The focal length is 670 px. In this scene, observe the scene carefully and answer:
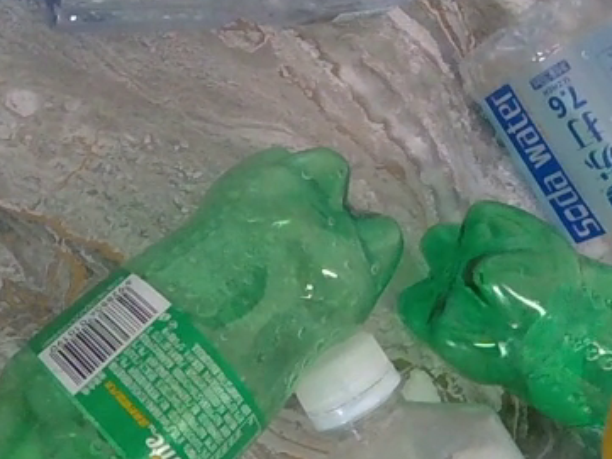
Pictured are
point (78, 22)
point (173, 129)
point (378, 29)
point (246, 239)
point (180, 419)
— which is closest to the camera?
point (180, 419)

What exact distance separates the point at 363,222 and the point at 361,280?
1.7cm

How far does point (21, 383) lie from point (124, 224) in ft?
0.246

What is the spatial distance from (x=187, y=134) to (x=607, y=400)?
0.564 ft

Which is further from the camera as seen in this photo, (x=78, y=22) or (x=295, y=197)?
(x=78, y=22)

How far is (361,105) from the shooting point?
0.935 feet

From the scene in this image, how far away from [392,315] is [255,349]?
0.338ft

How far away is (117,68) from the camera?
238mm

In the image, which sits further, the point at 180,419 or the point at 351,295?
the point at 351,295

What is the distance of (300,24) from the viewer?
26.4cm

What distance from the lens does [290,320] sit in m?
0.178

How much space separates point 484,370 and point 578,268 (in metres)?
0.046

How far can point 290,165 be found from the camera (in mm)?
190

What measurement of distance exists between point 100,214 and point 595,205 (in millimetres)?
198

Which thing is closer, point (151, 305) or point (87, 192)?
point (151, 305)

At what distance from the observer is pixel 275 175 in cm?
18.8

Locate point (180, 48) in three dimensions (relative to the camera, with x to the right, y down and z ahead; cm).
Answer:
(-4.9, -7.1, 25.3)

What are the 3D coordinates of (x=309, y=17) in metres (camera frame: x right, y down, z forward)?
(0.001, -0.083, 0.257)

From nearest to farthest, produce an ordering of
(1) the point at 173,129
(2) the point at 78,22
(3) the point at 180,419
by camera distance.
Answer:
(3) the point at 180,419 < (2) the point at 78,22 < (1) the point at 173,129

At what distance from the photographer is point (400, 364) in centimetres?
25.8

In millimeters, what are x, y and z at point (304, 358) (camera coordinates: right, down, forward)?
(-1, 35, 186)

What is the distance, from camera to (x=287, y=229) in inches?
7.11

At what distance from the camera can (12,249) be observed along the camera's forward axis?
20.5cm
